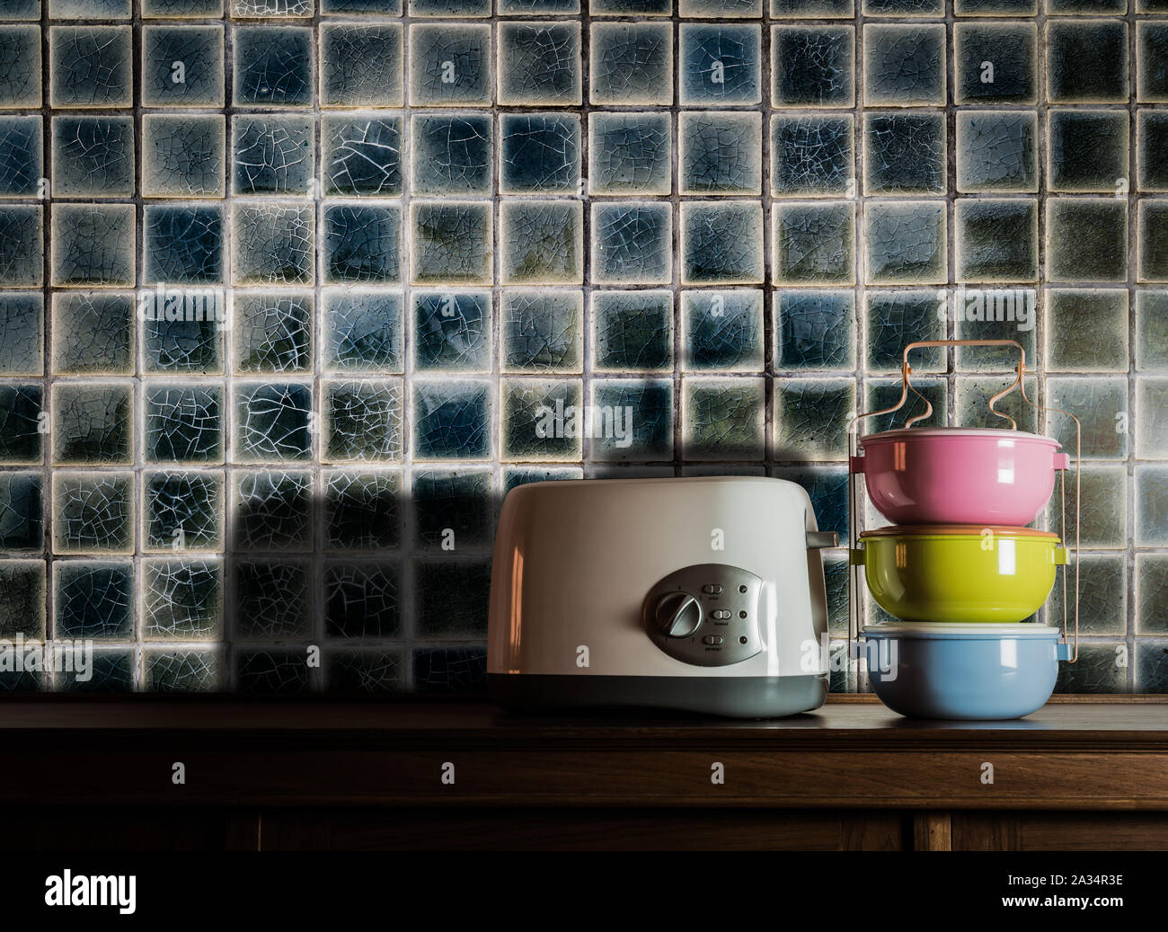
Operator: How long is the toaster gray base at (x=662, y=694) please, in metres? No need to be exact.
Robot: 0.3 m
Operator: Please report the distance between the lens and the toaster gray base at (x=662, y=694). Report lengths in metres. No need to be exact.
Robot: 1.2 m
Operator: What's the distance to the yellow bowl at (x=960, y=572) from the camera position, in metres? No need to be exact.
Robot: 1.2 m
